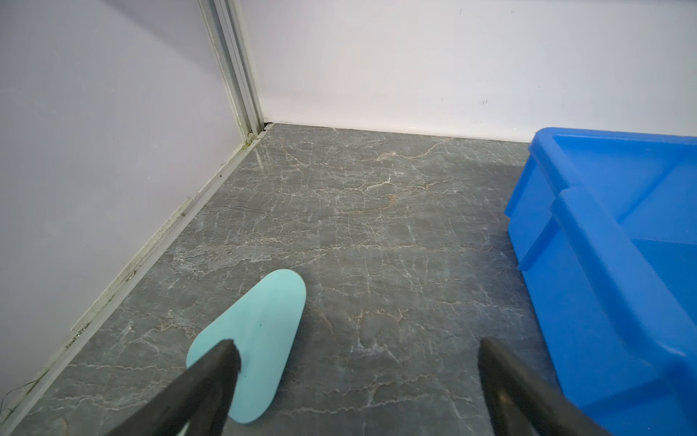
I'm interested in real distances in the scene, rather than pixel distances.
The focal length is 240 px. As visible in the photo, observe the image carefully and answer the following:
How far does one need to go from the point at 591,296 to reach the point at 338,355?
0.514 ft

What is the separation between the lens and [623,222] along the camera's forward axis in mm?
235

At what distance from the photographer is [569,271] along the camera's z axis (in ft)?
0.491

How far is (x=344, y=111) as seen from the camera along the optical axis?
1.438 feet

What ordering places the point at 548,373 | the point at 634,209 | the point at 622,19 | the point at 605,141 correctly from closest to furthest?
the point at 548,373 → the point at 605,141 → the point at 634,209 → the point at 622,19

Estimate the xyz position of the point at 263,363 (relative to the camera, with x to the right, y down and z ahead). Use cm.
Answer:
(-6.2, 9.6, 16.8)

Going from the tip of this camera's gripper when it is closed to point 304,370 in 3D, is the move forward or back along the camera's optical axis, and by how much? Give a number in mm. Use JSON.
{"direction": "forward", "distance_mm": 80}

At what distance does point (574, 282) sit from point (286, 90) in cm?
45.2

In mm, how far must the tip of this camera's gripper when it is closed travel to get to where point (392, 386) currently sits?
97

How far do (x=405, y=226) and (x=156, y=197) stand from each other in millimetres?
306

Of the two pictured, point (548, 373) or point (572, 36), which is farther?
point (572, 36)

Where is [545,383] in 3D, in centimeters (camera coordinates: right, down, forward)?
(5.5, 4.6, 7.0)

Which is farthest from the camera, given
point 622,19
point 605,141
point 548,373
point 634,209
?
point 622,19

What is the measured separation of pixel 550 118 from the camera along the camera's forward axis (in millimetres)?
388

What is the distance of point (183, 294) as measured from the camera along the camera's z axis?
0.712ft

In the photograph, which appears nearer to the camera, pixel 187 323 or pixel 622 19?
pixel 187 323

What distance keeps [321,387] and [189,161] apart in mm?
331

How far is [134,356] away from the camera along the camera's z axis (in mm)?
183

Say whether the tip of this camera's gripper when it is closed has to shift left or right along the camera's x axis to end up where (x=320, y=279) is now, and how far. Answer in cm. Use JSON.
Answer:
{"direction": "left", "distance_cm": 2.9}

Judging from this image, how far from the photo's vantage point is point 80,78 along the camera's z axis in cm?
22.3

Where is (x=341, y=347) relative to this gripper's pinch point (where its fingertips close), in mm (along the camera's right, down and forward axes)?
(-8, 43, 90)

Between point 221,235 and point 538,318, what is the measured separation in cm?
29.9

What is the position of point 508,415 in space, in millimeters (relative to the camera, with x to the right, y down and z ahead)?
(50, 61, 80)

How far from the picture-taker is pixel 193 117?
0.348m

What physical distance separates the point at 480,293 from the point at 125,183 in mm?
376

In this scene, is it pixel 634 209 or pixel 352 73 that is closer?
pixel 634 209

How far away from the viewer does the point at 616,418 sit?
113 mm
